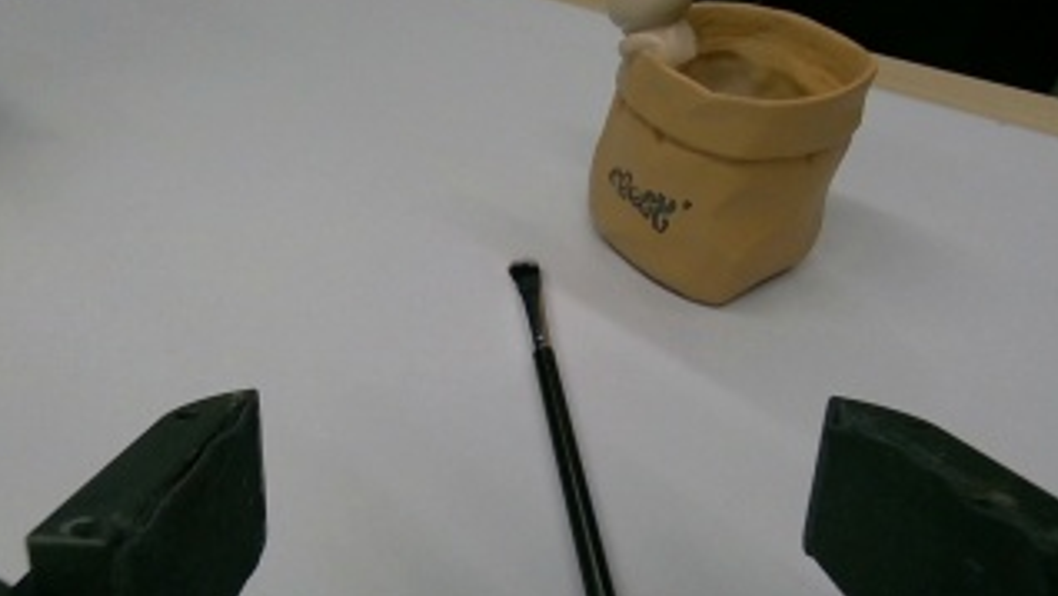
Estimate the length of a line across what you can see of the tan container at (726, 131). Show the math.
Physical size ≈ 7.5 cm
Opposite edges: (613, 107), (828, 189)
Size in pixels = √((828 - 613)² + (189 - 107)²) = 230 px
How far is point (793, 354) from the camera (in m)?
0.238
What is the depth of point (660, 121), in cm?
22.9
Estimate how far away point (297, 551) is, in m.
0.197
